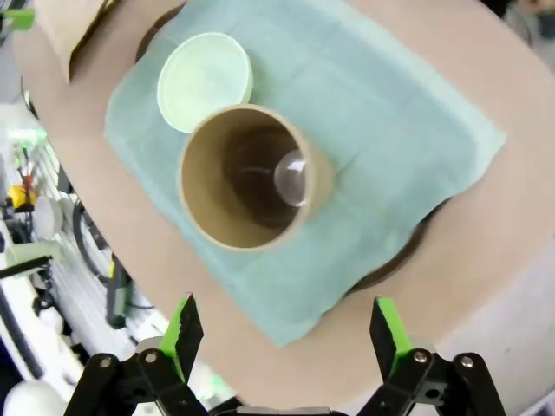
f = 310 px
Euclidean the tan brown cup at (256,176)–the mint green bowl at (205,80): 12.0 centimetres.
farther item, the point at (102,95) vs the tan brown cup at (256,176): The point at (102,95).
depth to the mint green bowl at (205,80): 30.5 centimetres.
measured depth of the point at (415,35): 27.6 centimetres.
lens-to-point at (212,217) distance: 20.4 centimetres.
